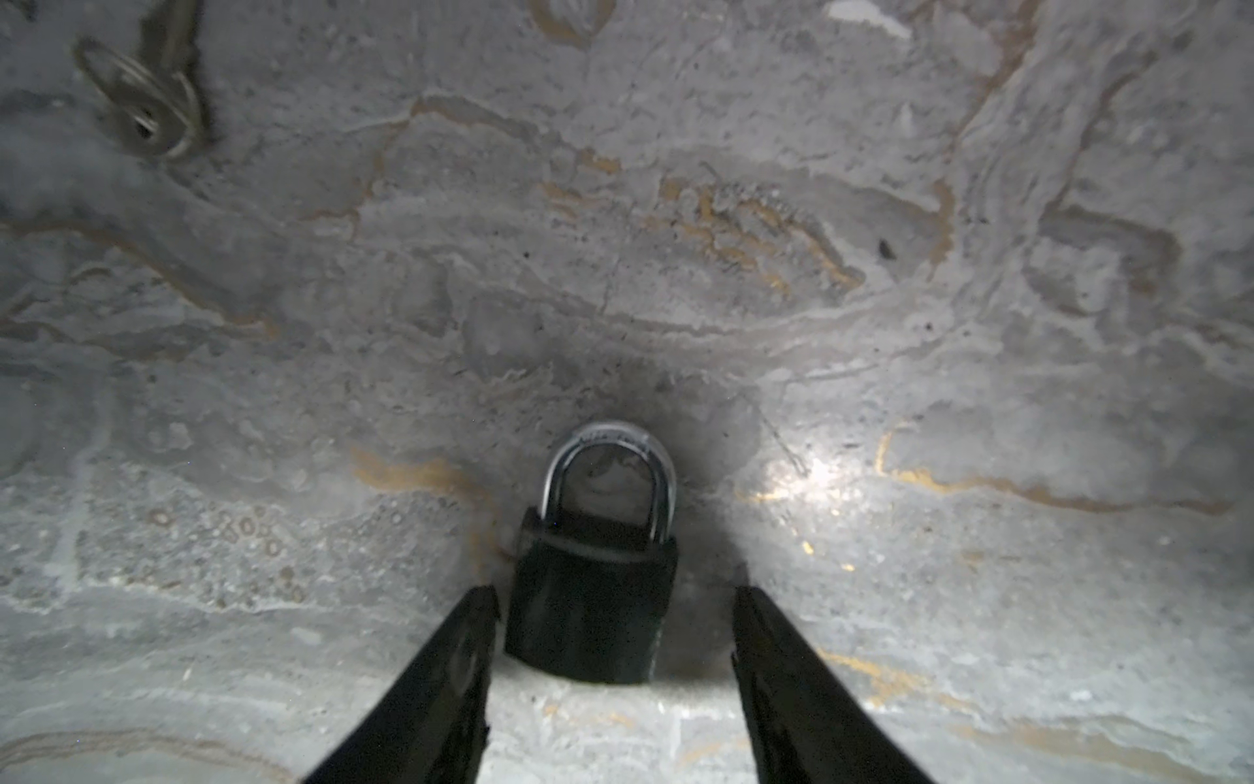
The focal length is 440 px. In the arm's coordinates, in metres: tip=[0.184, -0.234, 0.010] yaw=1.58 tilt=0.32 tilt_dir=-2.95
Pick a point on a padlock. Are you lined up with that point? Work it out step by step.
Padlock: pixel (594, 578)
Spot straight below the gripper: (613, 620)
Error right in the image: about -0.003 m
Error up in the image: about 0.014 m
Image right, in the arm's axes = (cos(yaw), sin(yaw)) = (cos(1.58), sin(1.58)) = (-0.009, 1.000)
Image up, in the arm's axes = (-sin(yaw), cos(yaw)) = (-1.000, -0.009)
Move = error right * image right + error up * image up = -0.003 * (-0.009, 1.000) + 0.014 * (-1.000, -0.009) = (-0.014, -0.003) m
New position = tip + move = (0.184, -0.234) + (-0.014, -0.003) = (0.170, -0.237) m
Length of the move = sqrt((-0.014)^2 + (-0.003)^2) = 0.014 m
Lined up (within 0.02 m)? 0.014 < 0.02, so yes
